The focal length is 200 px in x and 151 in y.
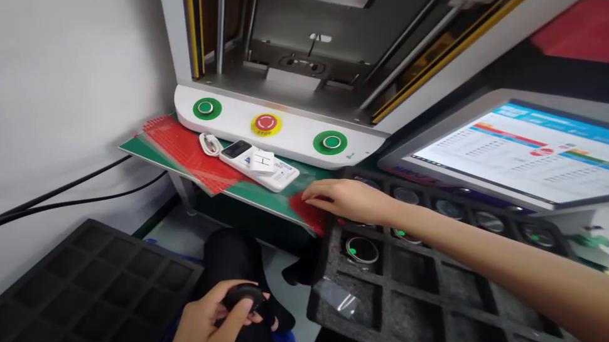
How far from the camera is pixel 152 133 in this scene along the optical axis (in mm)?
341

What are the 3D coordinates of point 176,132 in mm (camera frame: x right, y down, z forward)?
(-260, -110, 362)

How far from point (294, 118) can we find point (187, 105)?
0.702ft

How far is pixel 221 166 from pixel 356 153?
249mm

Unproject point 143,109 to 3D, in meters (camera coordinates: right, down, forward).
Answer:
(-0.321, -0.172, 0.335)

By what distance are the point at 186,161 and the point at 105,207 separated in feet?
1.169

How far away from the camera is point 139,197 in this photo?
1.706ft

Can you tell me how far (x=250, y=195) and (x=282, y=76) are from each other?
1.032 ft

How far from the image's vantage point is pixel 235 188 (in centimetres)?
33.3

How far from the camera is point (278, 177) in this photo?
348 millimetres

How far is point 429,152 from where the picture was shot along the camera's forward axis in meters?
0.423

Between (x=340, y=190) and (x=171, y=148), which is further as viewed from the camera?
(x=171, y=148)

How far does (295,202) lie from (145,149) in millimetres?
315

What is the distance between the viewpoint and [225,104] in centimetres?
36.4

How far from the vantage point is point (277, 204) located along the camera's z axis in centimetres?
34.6

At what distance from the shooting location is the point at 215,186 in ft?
1.051

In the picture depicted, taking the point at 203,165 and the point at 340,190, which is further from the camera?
the point at 203,165

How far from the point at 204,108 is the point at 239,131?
0.291ft

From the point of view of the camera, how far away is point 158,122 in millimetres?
367

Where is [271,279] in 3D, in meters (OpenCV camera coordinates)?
(-0.125, 0.554, 0.764)
